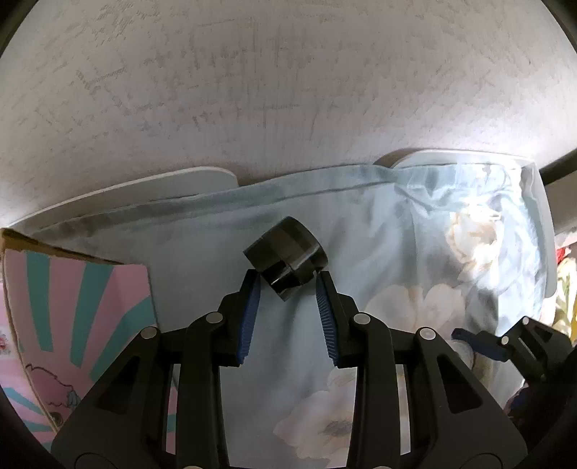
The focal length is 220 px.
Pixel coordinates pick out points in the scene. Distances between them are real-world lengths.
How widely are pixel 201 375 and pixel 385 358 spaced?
0.194ft

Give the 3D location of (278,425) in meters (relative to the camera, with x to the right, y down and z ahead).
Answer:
(-0.007, 0.146, 0.123)

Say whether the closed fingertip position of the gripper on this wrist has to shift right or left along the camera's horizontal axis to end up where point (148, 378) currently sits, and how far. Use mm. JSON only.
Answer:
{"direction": "left", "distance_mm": 46}

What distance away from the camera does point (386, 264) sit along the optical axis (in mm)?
155

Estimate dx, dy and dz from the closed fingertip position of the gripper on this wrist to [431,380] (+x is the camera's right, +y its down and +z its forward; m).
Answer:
(0.047, 0.012, -0.082)

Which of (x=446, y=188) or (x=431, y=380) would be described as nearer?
(x=431, y=380)

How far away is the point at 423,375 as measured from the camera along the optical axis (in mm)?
53

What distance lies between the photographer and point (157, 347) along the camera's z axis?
66 mm

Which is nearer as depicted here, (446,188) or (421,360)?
(421,360)

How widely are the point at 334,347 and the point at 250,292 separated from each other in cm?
5.0

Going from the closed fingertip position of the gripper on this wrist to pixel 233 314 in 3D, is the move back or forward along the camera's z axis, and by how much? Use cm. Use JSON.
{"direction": "back", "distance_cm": 4.2}

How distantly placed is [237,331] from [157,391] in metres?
0.040

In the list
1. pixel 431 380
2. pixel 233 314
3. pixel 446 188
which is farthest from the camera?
pixel 446 188

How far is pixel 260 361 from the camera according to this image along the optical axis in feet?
0.457

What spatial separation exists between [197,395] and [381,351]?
0.198 ft

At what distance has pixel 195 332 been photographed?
0.072 m

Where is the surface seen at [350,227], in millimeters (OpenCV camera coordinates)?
(47, -5, 161)

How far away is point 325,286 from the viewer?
0.364ft

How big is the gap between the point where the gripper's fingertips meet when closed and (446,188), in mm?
179

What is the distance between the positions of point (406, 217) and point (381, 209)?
0.023 meters

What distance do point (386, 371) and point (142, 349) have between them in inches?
3.38

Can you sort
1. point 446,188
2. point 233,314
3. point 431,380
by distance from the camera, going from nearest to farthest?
point 431,380 < point 233,314 < point 446,188

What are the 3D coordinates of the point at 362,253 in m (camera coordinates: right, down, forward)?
(0.054, 0.014, 0.154)

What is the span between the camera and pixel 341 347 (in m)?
0.072

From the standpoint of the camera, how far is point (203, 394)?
48mm

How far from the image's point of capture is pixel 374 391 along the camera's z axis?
49mm
